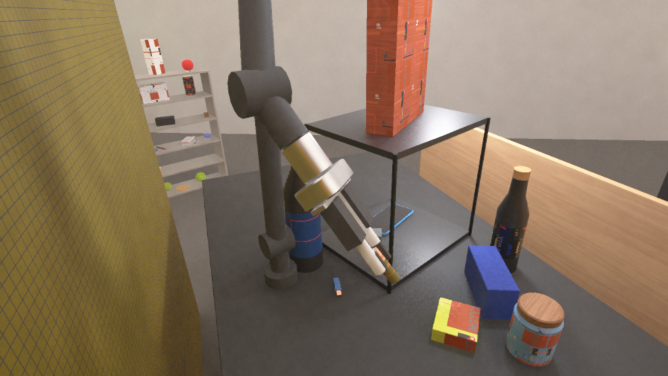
Operator: Who is nearer to the camera, the box at (456,324) or the bottle at (512,219)?
Robot: box
Operator: farther from camera: the phone at (384,218) or the jar at (534,329)?
Robot: phone
Operator: How far from the camera would you say the point at (520,323) is? In m, please. Digits only.
Robot: 0.55
